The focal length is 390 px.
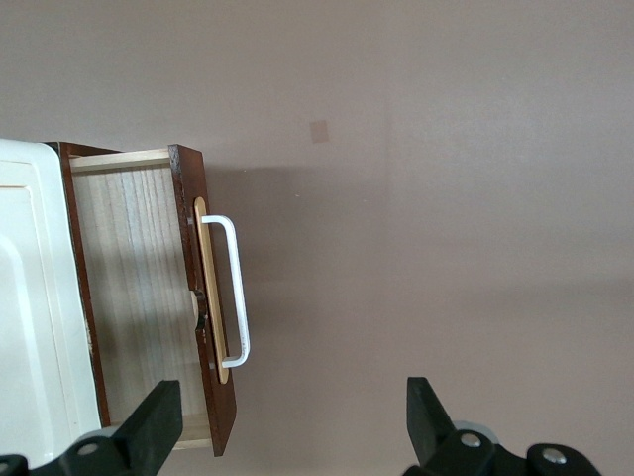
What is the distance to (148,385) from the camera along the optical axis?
0.43 meters

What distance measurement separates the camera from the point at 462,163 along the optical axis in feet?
1.73

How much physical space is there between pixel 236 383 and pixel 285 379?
7.8 cm

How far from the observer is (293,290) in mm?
565

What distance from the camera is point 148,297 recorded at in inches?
16.46

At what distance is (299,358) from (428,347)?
194 millimetres

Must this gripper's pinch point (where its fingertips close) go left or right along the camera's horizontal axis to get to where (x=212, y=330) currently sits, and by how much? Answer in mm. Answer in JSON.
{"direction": "left", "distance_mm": 102}

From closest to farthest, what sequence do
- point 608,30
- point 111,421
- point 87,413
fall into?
point 87,413, point 111,421, point 608,30

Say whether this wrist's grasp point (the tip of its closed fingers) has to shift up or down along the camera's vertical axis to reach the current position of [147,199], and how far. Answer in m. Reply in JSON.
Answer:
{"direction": "up", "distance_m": 0.098}

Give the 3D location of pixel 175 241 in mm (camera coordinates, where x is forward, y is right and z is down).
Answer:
(411, -155, -2)

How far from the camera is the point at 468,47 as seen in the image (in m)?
0.50

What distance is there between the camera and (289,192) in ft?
1.78

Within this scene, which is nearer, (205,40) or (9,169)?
(9,169)

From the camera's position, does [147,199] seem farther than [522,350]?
No

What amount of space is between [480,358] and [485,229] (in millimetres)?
195

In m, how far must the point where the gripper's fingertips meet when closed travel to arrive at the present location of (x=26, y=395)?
0.26

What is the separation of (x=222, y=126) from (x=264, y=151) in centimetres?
6.8

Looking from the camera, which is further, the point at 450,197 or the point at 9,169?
the point at 450,197

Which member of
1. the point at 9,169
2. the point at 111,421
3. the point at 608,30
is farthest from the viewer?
the point at 608,30

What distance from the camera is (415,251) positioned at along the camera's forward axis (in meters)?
0.55

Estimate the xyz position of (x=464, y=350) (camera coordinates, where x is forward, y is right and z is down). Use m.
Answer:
(0.572, 0.215, 0.160)

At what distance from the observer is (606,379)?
1.876ft

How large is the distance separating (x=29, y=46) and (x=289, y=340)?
545mm

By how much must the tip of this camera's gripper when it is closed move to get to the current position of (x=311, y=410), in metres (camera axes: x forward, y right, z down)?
(0.433, -0.001, 0.207)

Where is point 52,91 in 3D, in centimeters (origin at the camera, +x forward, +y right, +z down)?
(53.0, -37.2, -21.0)

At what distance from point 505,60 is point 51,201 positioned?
0.55 m

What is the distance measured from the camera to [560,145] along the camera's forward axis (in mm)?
519
